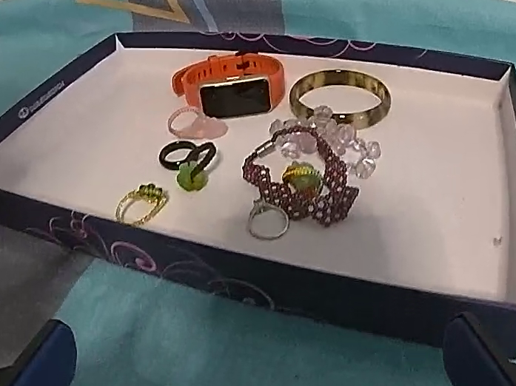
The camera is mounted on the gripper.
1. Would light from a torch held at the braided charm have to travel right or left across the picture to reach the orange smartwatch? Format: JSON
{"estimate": "left"}
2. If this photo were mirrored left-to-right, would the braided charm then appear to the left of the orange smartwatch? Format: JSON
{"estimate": "yes"}
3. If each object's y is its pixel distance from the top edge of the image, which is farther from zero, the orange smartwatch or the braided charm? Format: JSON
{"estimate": "the braided charm"}
